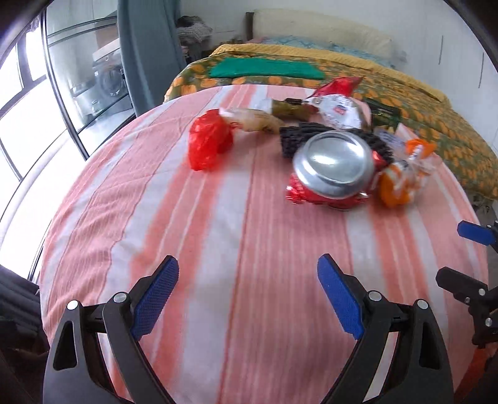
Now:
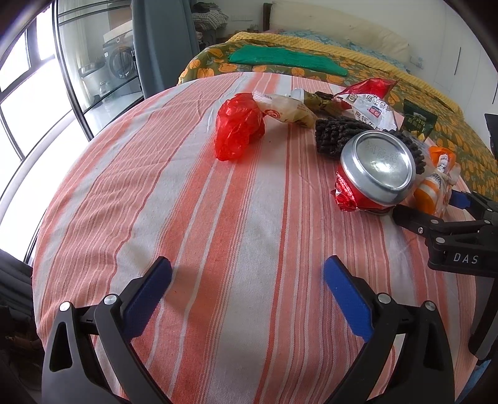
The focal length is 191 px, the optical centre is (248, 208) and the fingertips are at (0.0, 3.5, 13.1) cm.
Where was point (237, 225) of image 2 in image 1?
[207, 222]
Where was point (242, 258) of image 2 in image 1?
[209, 247]
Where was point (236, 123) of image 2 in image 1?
[203, 137]
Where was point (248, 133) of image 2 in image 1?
[215, 145]
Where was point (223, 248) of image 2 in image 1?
[194, 240]
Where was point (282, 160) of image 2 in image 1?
[248, 165]
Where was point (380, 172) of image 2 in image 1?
[328, 169]
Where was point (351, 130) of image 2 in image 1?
[306, 132]
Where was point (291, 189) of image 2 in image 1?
[254, 190]
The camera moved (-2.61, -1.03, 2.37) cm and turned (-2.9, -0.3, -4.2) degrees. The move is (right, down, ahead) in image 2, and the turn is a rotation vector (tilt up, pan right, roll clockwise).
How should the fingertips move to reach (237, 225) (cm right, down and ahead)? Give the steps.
In image 1: (207, 222)
Lens distortion: small
With the camera's turn undone = (207, 222) rotated by (2.9, 0.3, 4.2) degrees = (208, 209)
Parallax in x = 208 - 237 = -29 px
Pixels from centre = 208 - 248 = -40 px
Depth = (focal length * move right - pixels from centre * move ahead) / parallax = (191 * (-2.61) - (-40) * 2.37) / (-29) = (-498.51 - (-94.8)) / (-29) = -403.71 / (-29) = 13.9 cm
Right of the camera = (x - centre x) * depth / focal length = (237 - 248) * 13.9 / 191 = -0.8 cm
Down from the camera = (y - centre y) * depth / focal length = (225 - 208) * 13.9 / 191 = 1.2 cm
From the fingertips = (right, down, depth) - fingertips = (-0.8, 1.2, 13.9) - (0.0, 3.5, 13.1) = (-0.8, -2.3, 0.8) cm
Between the fingers? no
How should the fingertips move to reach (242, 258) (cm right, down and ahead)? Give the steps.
In image 1: (209, 247)
Lens distortion: small
With the camera's turn undone = (209, 247) rotated by (2.9, 0.3, 4.2) degrees = (208, 234)
Parallax in x = 208 - 242 = -34 px
Pixels from centre = 208 - 248 = -40 px
Depth = (focal length * move right - pixels from centre * move ahead) / parallax = (191 * (-2.61) - (-40) * 2.37) / (-34) = (-498.51 - (-94.8)) / (-34) = -403.71 / (-34) = 11.9 cm
Right of the camera = (x - centre x) * depth / focal length = (242 - 248) * 11.9 / 191 = -0.4 cm
Down from the camera = (y - centre y) * depth / focal length = (258 - 208) * 11.9 / 191 = 3.1 cm
From the fingertips = (right, down, depth) - fingertips = (-0.4, 3.1, 11.9) - (0.0, 3.5, 13.1) = (-0.4, -0.4, -1.2) cm
Between the fingers? yes
